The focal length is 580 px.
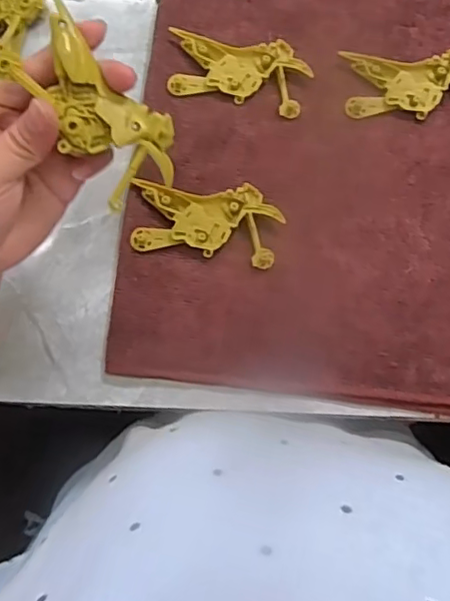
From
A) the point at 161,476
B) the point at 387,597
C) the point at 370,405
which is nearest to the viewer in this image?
the point at 387,597

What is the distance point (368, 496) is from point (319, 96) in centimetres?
26.6

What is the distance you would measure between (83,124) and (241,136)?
16.1cm

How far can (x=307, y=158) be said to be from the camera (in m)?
0.41

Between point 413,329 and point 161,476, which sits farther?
point 413,329

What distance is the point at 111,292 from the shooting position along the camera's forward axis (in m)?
0.41

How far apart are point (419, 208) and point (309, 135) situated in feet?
0.31

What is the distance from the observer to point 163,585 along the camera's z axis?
0.25 meters

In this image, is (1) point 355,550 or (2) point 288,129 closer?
(1) point 355,550

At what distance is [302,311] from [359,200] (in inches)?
3.44

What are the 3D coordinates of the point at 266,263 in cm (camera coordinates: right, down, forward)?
(2.9, -2.8, 40.1)

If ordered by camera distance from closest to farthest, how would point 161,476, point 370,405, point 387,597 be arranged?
point 387,597 < point 161,476 < point 370,405

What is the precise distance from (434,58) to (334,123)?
0.295 ft

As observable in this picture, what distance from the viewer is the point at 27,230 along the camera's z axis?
1.034ft

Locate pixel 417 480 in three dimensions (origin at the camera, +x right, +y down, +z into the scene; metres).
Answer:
(0.100, 0.090, 0.321)

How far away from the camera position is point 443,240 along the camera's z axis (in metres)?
0.40

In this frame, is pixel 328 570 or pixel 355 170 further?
pixel 355 170

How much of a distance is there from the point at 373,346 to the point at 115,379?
17.4 cm

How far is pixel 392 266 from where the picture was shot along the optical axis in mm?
399

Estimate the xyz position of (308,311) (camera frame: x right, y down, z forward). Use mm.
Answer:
(57, 4, 400)

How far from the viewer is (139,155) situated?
282 millimetres

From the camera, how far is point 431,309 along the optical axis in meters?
0.40

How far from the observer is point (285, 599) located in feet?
0.81
